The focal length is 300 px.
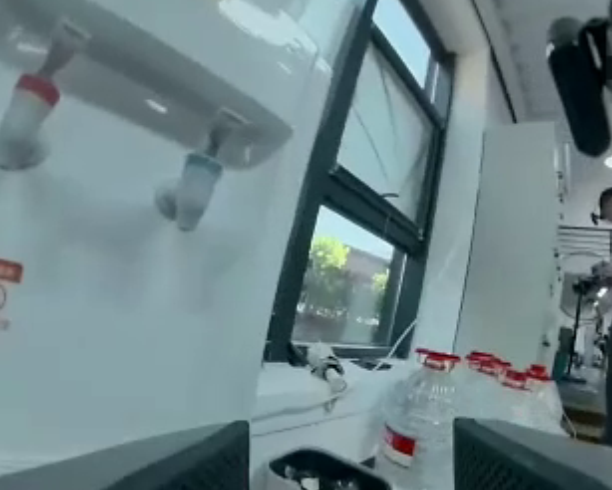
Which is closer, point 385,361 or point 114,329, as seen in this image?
point 114,329

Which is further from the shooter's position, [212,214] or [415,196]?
[415,196]

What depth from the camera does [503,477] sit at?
0.050m

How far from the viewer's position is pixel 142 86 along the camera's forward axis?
189 millimetres

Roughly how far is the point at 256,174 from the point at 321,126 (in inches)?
36.14

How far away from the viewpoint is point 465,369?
84.9cm

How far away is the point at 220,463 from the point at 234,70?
9.48 inches

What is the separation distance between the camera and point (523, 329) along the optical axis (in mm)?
1147

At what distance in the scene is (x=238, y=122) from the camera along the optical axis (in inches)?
7.48

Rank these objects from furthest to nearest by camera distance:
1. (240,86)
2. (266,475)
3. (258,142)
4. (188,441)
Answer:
(266,475) > (258,142) > (240,86) > (188,441)

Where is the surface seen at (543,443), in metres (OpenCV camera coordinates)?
(0.056, 0.047, 0.049)

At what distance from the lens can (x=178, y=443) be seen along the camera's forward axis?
0.227ft

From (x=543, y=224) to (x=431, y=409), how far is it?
1121 millimetres

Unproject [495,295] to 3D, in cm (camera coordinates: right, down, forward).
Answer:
(93.7, 24.0, 129.4)

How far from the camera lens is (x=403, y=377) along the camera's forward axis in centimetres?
100.7

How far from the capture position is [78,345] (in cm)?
17.8

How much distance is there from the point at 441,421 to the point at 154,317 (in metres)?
0.860
